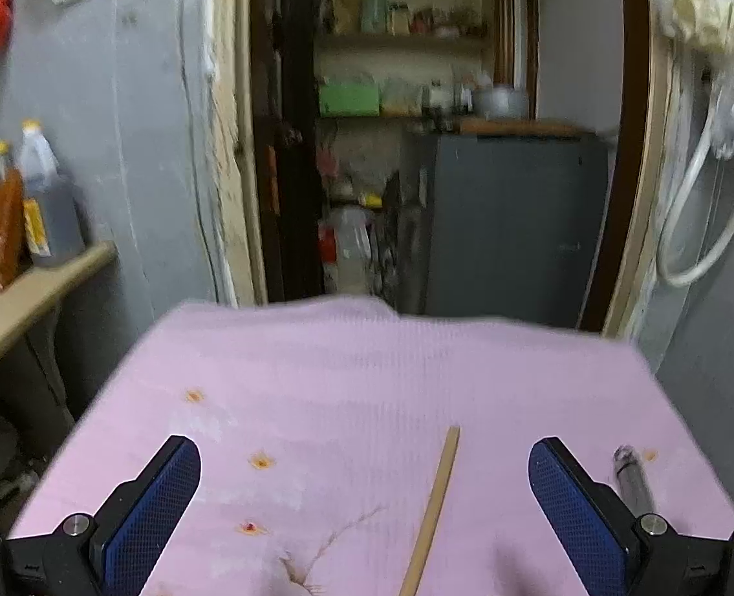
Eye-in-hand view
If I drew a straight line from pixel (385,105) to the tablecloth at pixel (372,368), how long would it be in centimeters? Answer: That's roughly 162.9 cm.
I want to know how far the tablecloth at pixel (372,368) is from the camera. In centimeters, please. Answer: Its depth is about 29.6 cm.
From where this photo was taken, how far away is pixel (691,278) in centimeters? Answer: 49.5 cm, roughly.
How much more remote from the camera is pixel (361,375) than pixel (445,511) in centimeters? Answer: Just about 9.4 cm.
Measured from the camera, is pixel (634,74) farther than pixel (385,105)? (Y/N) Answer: N
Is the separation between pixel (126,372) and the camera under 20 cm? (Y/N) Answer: N
